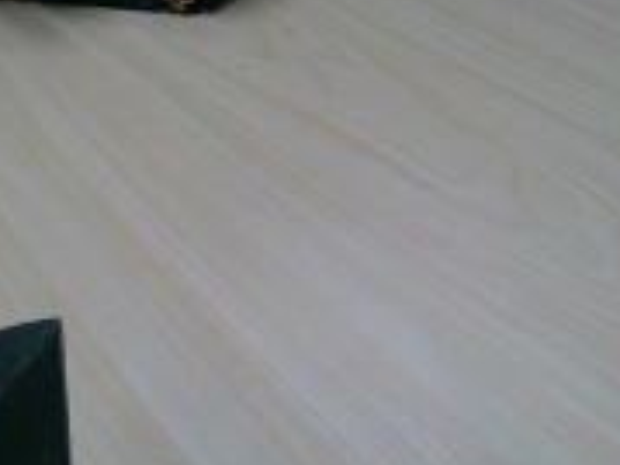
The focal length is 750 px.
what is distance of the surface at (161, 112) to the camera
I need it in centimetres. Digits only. 29.4
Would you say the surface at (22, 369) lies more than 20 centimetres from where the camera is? no
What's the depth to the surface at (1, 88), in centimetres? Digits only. 31.7
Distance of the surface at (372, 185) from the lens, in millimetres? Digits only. 253
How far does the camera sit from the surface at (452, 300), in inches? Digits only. 8.3
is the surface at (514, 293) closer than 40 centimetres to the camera yes
